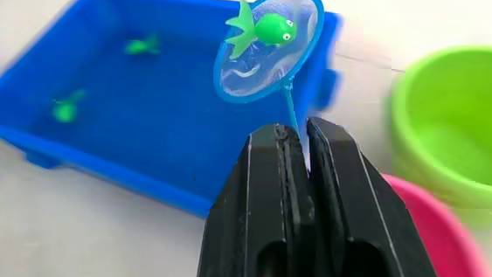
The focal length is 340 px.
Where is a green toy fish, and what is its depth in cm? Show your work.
Position in the image: (150, 45)
Opposite edges: (128, 44), (158, 44)
Apparent size = 158 - 128 = 30 px
Physical size ≈ 3.6 cm
Distance = focal length * physical size / apparent size = 340 * 3.6 / 30 = 40.8 cm
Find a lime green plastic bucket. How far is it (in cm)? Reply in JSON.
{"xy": [478, 132], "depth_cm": 27.3}
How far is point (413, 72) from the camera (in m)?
0.232
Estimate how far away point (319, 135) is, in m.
0.077
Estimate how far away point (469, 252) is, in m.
0.179
